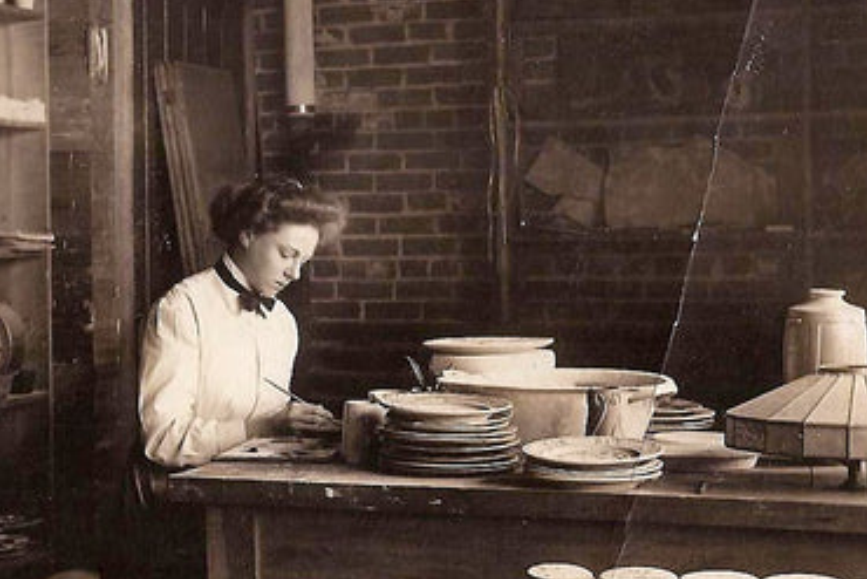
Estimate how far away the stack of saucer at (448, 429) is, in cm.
361.7
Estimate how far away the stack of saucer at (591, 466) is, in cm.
343.2
